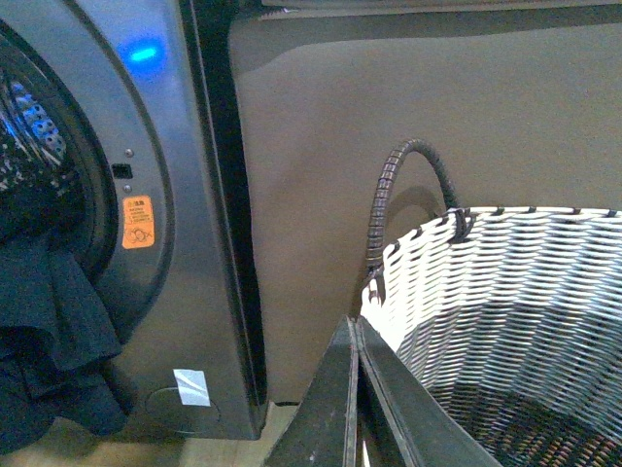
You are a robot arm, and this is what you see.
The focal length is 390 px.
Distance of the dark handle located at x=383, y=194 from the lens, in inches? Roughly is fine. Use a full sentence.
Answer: From the lens, the dark handle located at x=383, y=194 is about 11 in away.
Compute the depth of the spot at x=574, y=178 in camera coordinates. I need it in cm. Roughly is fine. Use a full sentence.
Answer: The spot at x=574, y=178 has a depth from the camera of 37 cm.
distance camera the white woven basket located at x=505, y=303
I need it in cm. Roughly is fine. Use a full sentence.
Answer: Relative to the camera, the white woven basket located at x=505, y=303 sits at a depth of 44 cm.
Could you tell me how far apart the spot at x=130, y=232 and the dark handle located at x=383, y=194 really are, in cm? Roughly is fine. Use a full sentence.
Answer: The real-world distance between the spot at x=130, y=232 and the dark handle located at x=383, y=194 is approximately 28 cm.
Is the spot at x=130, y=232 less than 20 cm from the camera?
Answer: no
